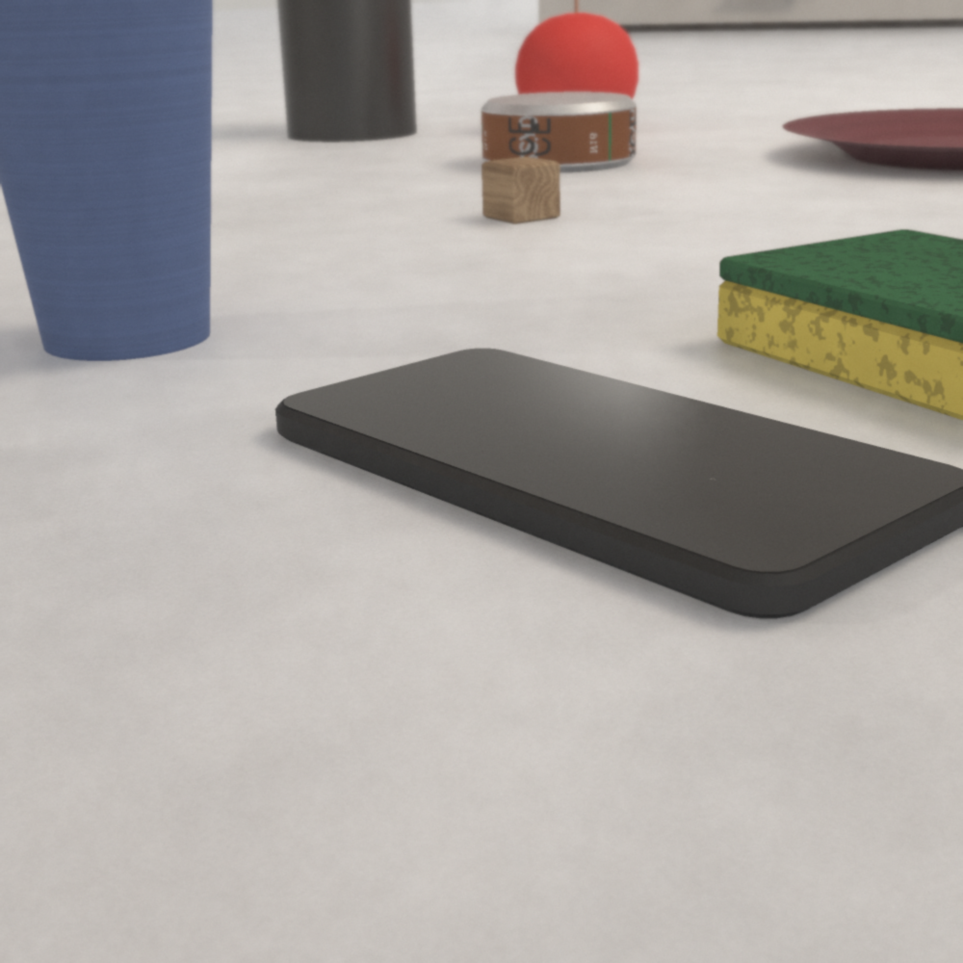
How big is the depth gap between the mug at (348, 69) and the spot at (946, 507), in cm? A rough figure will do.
61 cm.
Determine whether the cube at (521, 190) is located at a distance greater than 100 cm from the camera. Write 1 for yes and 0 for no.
0
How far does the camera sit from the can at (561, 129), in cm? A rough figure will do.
70 cm.
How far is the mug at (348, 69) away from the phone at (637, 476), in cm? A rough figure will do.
66 cm.
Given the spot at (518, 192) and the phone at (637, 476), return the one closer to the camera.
The phone at (637, 476).
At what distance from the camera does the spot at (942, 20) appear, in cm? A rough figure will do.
211 cm.
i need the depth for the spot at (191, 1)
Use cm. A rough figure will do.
36 cm.
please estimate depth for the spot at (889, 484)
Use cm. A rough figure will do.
25 cm.
